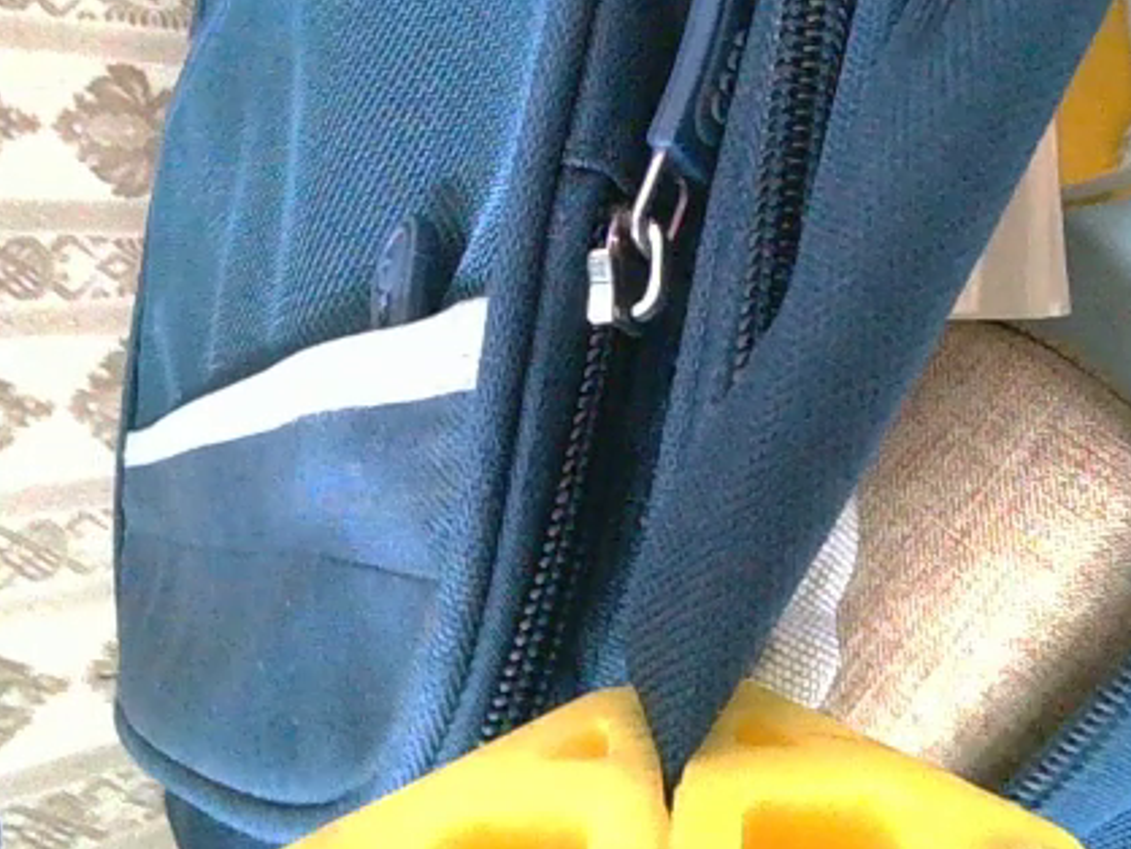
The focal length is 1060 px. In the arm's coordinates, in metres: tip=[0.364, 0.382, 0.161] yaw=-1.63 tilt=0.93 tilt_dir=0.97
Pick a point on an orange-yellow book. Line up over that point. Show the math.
Orange-yellow book: at (1116, 93)
Spot straight below the gripper: (995, 614)
Offset right in the picture ~ -0.005 m (measured in the arm's xy plane; from this camera angle, the point appears right of the landing spot)
Offset up in the picture ~ 0.070 m
Picture right, in the arm's axes = (cos(yaw), sin(yaw)) = (cos(-1.63), sin(-1.63)) = (-0.059, -0.998)
Picture up, in the arm's axes = (-sin(yaw), cos(yaw)) = (0.998, -0.059)
Move = offset right * picture right + offset up * picture up = -0.005 * (-0.059, -0.998) + 0.070 * (0.998, -0.059) = (0.070, 0.001) m
New position = tip + move = (0.364, 0.382) + (0.070, 0.001) = (0.434, 0.383) m
Distance to move = sqrt(0.070**2 + 0.001**2) = 0.070 m
Lined up before moving (within 0.02 m)? 0.070 >= 0.02, so no
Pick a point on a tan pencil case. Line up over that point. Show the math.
Tan pencil case: at (1021, 528)
Spot straight below the gripper: (995, 614)
Offset right in the picture ~ 0.001 m
Offset up in the picture ~ 0.010 m
Picture right, in the arm's axes = (cos(yaw), sin(yaw)) = (cos(-1.63), sin(-1.63)) = (-0.059, -0.998)
Picture up, in the arm's axes = (-sin(yaw), cos(yaw)) = (0.998, -0.059)
Move = offset right * picture right + offset up * picture up = 0.001 * (-0.059, -0.998) + 0.010 * (0.998, -0.059) = (0.010, -0.002) m
New position = tip + move = (0.364, 0.382) + (0.010, -0.002) = (0.374, 0.380) m
Distance to move = sqrt(0.010**2 + (-0.002)**2) = 0.010 m
Lined up before moving (within 0.02 m)? 0.010 < 0.02, so yes
